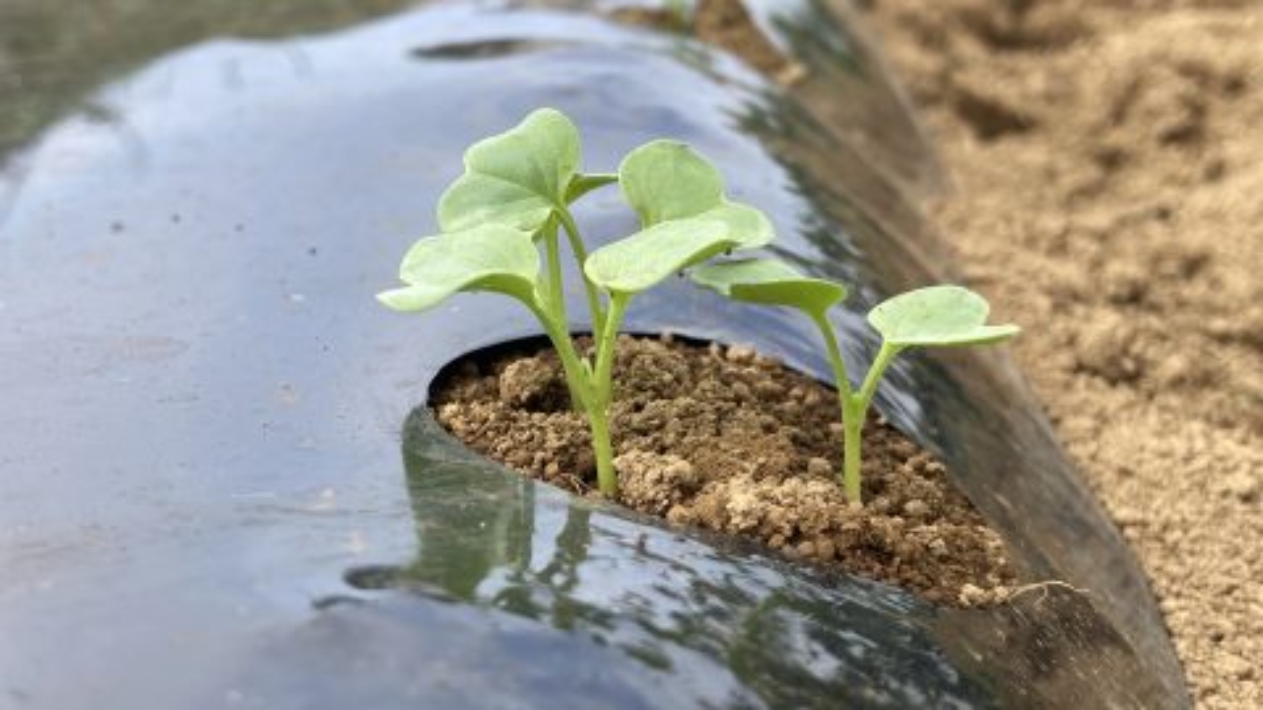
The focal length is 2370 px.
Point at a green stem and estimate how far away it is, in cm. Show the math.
Pixel: (606, 395)
Edge pixels: (601, 493), (614, 293)
Size in the image = √((614 − 601)² + (493 − 293)²) = 200 px
True size ≈ 2.6 cm
Distance = focal length × true size / size in the image = 2370 × 2.6 / 200 = 30.8 cm
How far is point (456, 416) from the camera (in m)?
0.33
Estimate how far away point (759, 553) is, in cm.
30.7
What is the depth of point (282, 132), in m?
0.42
